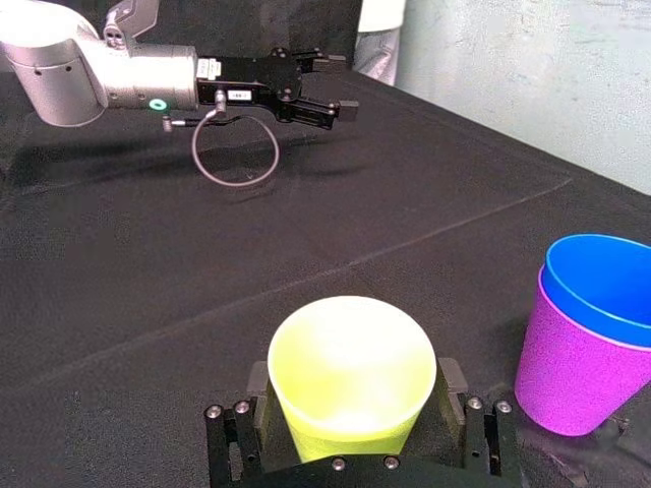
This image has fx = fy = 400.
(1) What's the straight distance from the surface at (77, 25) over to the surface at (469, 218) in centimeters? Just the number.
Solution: 38.4
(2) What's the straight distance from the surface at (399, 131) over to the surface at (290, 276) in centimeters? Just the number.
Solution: 33.4
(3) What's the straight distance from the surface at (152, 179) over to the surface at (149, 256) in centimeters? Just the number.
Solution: 14.8
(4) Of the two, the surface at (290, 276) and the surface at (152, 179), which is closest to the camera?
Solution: surface at (290, 276)
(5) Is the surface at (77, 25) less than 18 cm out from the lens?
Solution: no
